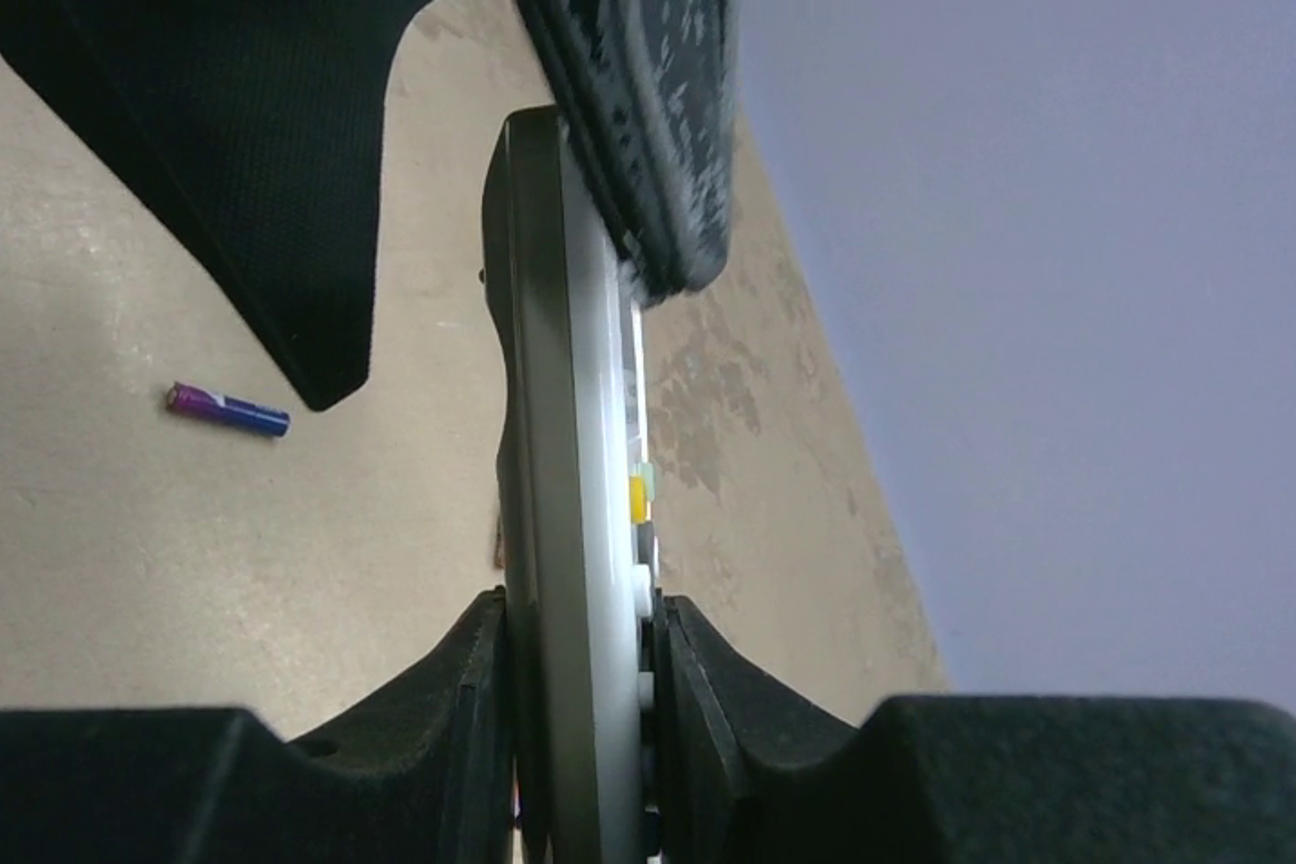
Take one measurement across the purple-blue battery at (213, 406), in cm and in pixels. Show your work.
Actual size ≈ 4.4 cm
Opposite edges: (167, 394), (288, 427)
Size in pixels = √((288 − 167)² + (427 − 394)²) = 125 px
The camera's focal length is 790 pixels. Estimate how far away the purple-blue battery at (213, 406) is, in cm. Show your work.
Distance = focal length × actual size ÷ size in pixels = 790 × 4.4 ÷ 125 = 27.8 cm
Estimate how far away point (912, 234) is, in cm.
70.3
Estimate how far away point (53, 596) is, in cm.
24.4
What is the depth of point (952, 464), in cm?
74.0
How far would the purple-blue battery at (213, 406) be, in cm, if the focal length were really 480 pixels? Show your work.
Distance = focal length × actual size ÷ size in pixels = 480 × 4.4 ÷ 125 = 16.9 cm
